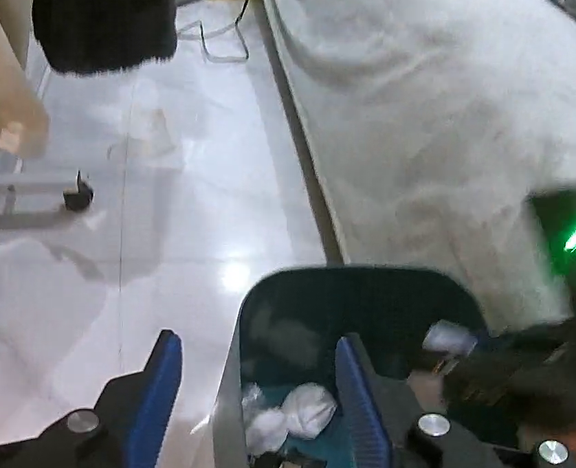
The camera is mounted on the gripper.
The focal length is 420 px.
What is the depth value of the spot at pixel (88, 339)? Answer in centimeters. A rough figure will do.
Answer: 51 cm or so.
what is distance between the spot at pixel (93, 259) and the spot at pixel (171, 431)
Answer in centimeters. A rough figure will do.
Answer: The distance is about 28 cm.
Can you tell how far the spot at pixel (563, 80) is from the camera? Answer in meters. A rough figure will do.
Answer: I'd estimate 0.37 m.
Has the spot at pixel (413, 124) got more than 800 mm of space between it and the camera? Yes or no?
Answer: no
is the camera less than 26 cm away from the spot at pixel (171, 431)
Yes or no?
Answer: no
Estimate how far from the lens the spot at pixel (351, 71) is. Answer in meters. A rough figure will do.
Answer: 0.57 m.
